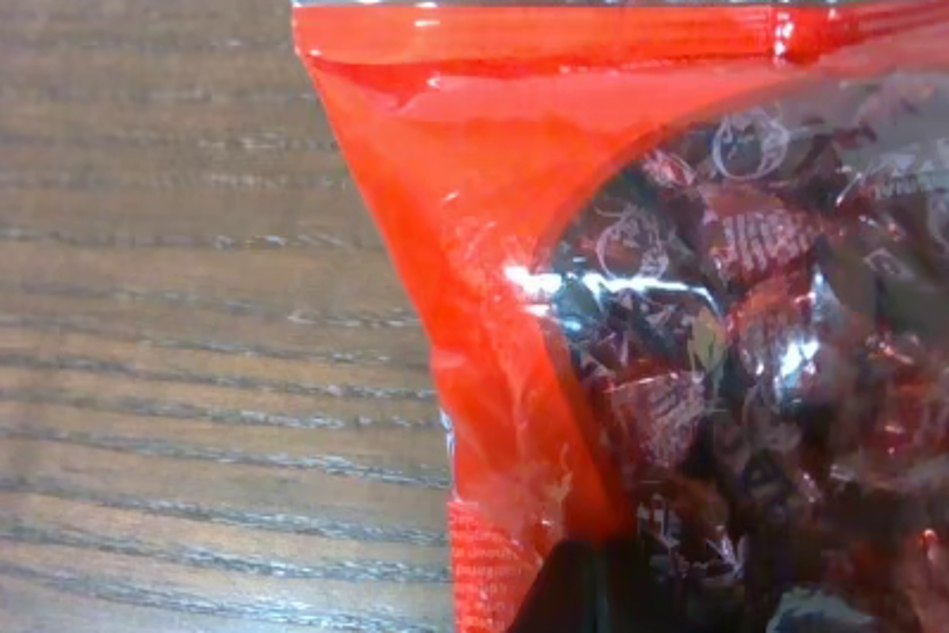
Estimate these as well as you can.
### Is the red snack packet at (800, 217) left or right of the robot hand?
For the red snack packet at (800, 217), it's right.

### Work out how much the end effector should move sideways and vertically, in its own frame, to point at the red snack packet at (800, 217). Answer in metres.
You'd move 0.023 metres right and 0.047 metres up.

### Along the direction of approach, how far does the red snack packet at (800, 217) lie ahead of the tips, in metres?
Estimated 0.006 metres.

